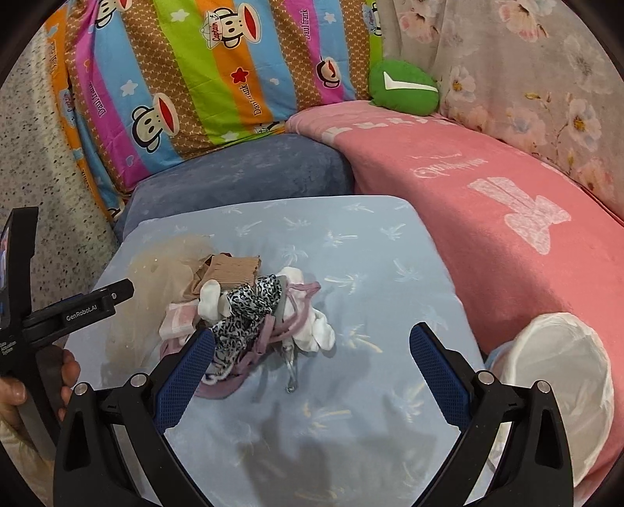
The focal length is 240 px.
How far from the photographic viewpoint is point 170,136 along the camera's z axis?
0.693 meters

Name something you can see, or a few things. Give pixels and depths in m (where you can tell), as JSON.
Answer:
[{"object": "pale blue cushion", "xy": [351, 242], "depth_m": 0.371}, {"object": "white-lined bin", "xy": [562, 374]}]

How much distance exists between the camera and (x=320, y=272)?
1.085 feet

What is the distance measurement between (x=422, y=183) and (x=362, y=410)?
0.413 metres

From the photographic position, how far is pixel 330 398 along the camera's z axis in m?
0.210

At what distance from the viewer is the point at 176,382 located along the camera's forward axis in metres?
0.071

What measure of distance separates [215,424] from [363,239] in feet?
1.066

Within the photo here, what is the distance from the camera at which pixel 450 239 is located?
39.6 cm

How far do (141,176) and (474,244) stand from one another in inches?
41.94

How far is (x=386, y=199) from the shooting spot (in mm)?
457

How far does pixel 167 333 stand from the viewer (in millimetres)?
202

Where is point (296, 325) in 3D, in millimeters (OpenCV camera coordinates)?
(-16, 60, 225)

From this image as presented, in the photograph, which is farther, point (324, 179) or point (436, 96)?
point (436, 96)

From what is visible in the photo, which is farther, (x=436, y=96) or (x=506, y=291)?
(x=436, y=96)

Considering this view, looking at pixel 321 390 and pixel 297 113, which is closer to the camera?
pixel 321 390

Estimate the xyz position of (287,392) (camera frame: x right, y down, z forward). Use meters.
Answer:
(-0.026, 0.131, 0.217)

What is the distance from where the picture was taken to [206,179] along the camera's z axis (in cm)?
64.3

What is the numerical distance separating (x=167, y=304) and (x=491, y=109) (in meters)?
1.201
